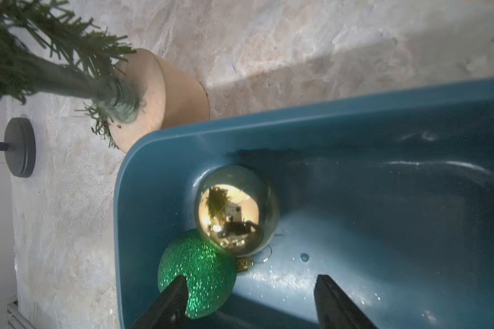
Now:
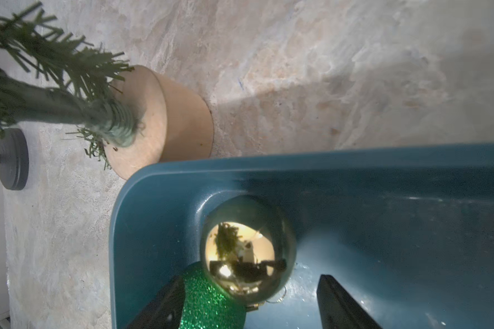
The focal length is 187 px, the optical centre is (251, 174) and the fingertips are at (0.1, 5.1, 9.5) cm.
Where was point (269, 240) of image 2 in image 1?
[255, 201]
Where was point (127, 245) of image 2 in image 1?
[130, 210]
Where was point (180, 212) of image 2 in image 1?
[178, 186]
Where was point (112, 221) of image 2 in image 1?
[116, 190]
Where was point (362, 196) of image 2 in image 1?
[343, 164]
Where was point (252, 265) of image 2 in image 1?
[240, 222]
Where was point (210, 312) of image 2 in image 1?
[202, 265]
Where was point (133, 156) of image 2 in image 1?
[135, 132]
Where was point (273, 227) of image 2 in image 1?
[259, 190]
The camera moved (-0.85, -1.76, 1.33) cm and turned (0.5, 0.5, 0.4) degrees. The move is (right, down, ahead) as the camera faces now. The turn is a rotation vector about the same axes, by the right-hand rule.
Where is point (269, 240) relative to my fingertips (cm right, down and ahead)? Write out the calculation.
Match in image 1: (255, 201)
Lens distortion: small
With the camera's turn undone = (255, 201) rotated by (-0.5, -0.5, -0.4) degrees = (254, 203)
Disparity in y = 203 - 240 = -37 px
Pixels from centre = 203 - 174 = 29 px
Depth = (focal length * move down - pixels from centre * move ahead) / disparity = (187 * (-1.76) - 29 * 1.33) / (-37) = (-329.12 - 38.57) / (-37) = -367.69 / (-37) = 9.9 cm
Right of the camera ~ 1.0 cm
Down from the camera ~ 3.3 cm
From the fingertips = (right, down, depth) - fingertips = (1.0, 3.3, 9.9) - (0.1, 5.1, 9.5) = (0.9, -1.8, 0.4) cm
Would the fingertips close on that exact spot? maybe
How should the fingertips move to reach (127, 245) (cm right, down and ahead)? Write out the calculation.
Match in image 1: (130, 210)
Lens distortion: small
With the camera's turn undone = (130, 210) rotated by (-0.5, -0.5, -0.4) degrees = (128, 213)
Disparity in y = 213 - 245 = -32 px
Pixels from centre = 213 - 174 = 39 px
Depth = (focal length * move down - pixels from centre * move ahead) / disparity = (187 * (-1.76) - 39 * 1.33) / (-32) = (-329.12 - 51.87) / (-32) = -380.99 / (-32) = 11.9 cm
Right of the camera ~ -7.9 cm
Down from the camera ~ 4.2 cm
From the fingertips = (right, down, depth) - fingertips = (-7.9, 4.2, 11.9) - (0.1, 5.1, 9.5) = (-8.0, -0.9, 2.4) cm
Would the fingertips close on that exact spot? no
